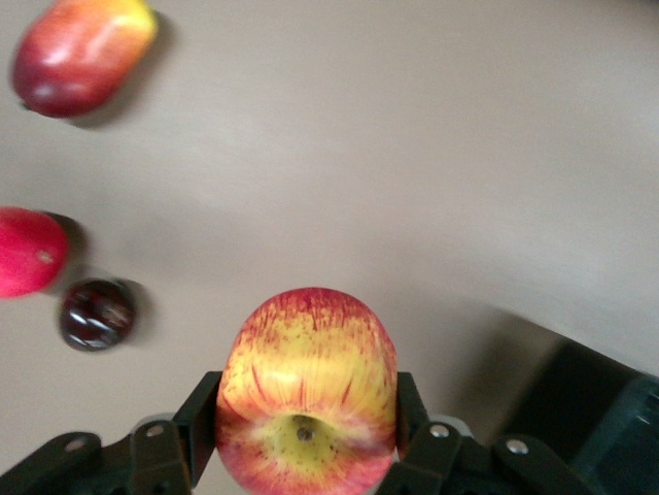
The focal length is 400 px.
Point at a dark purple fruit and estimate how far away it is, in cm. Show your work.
Pixel: (95, 314)
Opposite edges: (97, 279), (97, 351)
Apparent span = 351 - 279 = 72 px
True span ≈ 5.8 cm
Depth = focal length · true span / apparent span = 400 · 5.8 / 72 = 32.2 cm
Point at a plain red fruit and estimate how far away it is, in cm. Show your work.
Pixel: (26, 252)
Opposite edges: (34, 211), (34, 292)
Apparent span = 292 - 211 = 81 px
True span ≈ 6.5 cm
Depth = focal length · true span / apparent span = 400 · 6.5 / 81 = 32.1 cm
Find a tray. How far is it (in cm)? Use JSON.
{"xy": [608, 423], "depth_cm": 25.7}
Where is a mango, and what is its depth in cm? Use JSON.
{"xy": [82, 57], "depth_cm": 29.0}
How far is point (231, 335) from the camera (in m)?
0.364
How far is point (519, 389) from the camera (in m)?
0.363
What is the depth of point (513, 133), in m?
0.333
